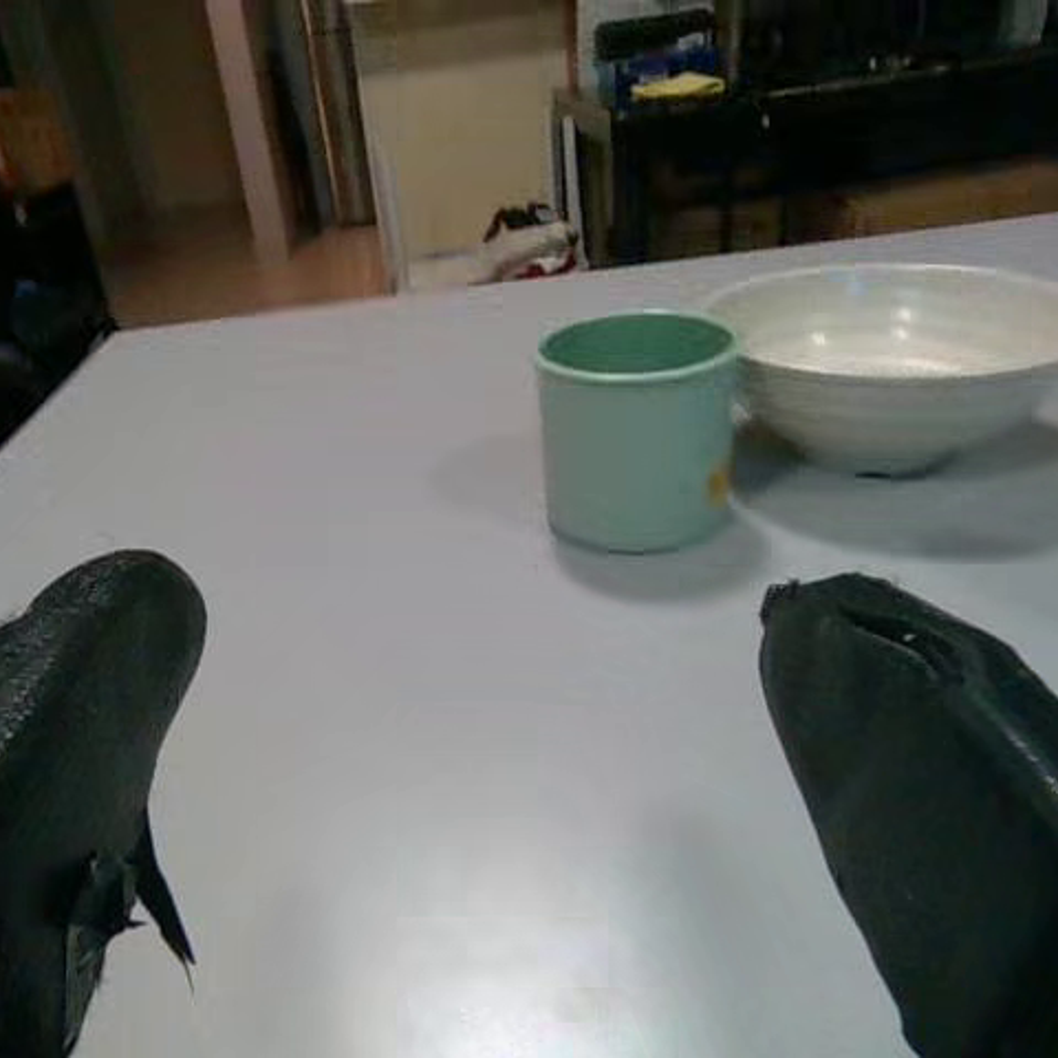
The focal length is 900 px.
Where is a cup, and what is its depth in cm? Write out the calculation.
Location: (640, 430)
Opposite edges: (541, 432), (735, 432)
Span in the image = 735 - 541 = 194 px
Physical span: about 7.6 cm
Distance = focal length * physical span / span in the image = 900 * 7.6 / 194 = 35.3 cm
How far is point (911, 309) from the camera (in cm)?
44.6
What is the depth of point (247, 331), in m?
0.754
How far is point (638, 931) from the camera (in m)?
0.228
